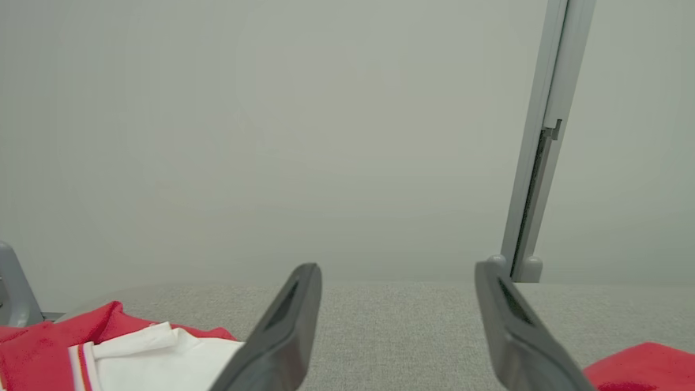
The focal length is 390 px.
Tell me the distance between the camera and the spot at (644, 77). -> 59.0 centimeters
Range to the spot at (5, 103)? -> 72.6 centimeters
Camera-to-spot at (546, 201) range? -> 68.4 centimeters
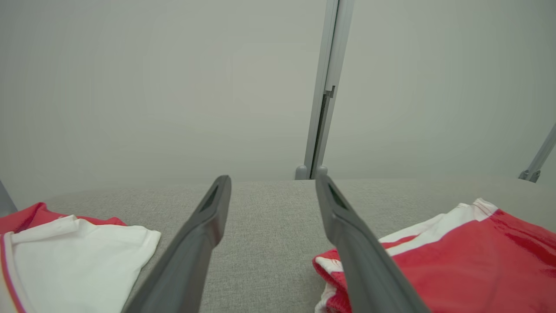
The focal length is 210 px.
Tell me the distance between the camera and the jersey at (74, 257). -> 19.6 centimeters
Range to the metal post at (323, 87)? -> 63.4 centimeters
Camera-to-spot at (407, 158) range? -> 78.8 centimeters
